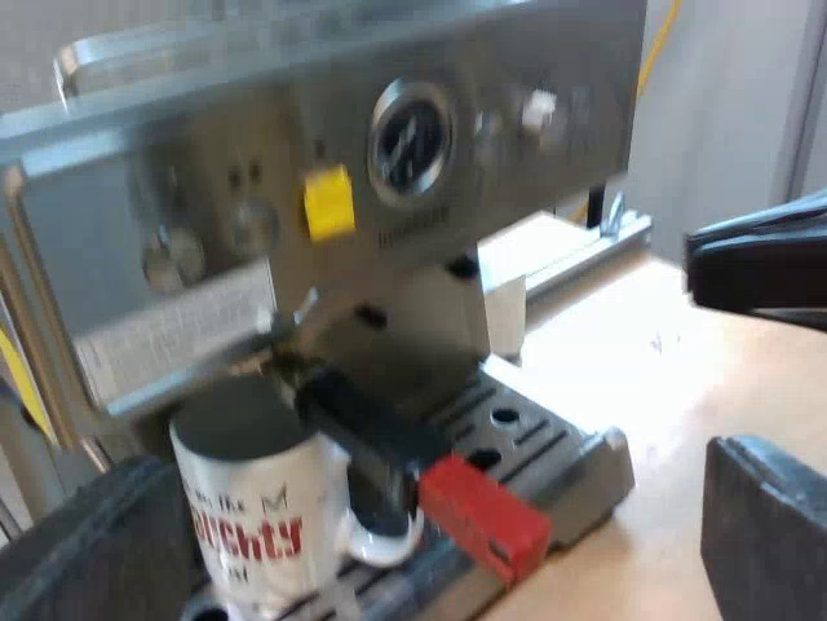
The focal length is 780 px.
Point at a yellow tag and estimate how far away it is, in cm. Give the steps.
Pixel: (328, 203)
Opposite edges: (324, 170), (332, 237)
Size in the image = sqrt((332 - 324)^2 + (237 - 170)^2) = 67 px
Physical size ≈ 2.4 cm
Depth = focal length * physical size / size in the image = 780 * 2.4 / 67 = 27.9 cm
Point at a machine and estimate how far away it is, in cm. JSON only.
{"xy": [194, 233], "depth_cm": 24.6}
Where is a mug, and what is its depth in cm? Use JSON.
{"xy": [251, 518], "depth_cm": 36.6}
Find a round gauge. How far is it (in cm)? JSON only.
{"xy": [411, 140], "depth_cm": 29.8}
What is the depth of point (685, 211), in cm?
126.5
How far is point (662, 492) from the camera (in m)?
0.54
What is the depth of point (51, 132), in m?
0.21
